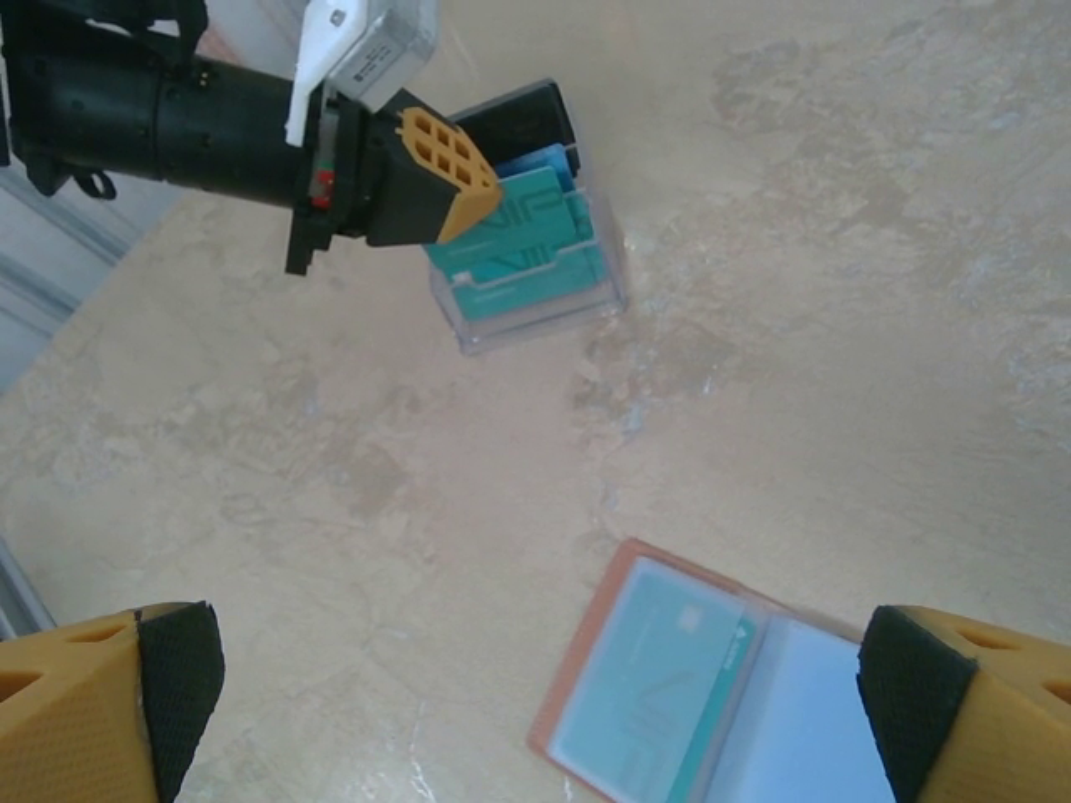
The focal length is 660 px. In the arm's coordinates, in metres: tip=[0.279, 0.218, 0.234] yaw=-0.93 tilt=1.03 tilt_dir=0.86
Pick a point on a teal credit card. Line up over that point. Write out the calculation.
Teal credit card: at (656, 690)
Spot straight below the gripper: (714, 731)
Offset right in the picture ≈ -0.022 m
Offset up in the picture ≈ 0.015 m
Picture right, in the arm's axes = (cos(yaw), sin(yaw)) = (cos(-0.93), sin(-0.93)) = (0.598, -0.802)
Picture up, in the arm's axes = (-sin(yaw), cos(yaw)) = (0.802, 0.598)
Move = offset right × picture right + offset up × picture up = -0.022 × (0.598, -0.802) + 0.015 × (0.802, 0.598) = (-0.001, 0.027) m
Goal = tip + move = (0.279, 0.218) + (-0.001, 0.027) = (0.278, 0.245) m
Length of the move = √((-0.001)² + 0.027²) = 0.027 m
Lined up before moving (within 0.02 m)? 0.027 ≥ 0.02, so no
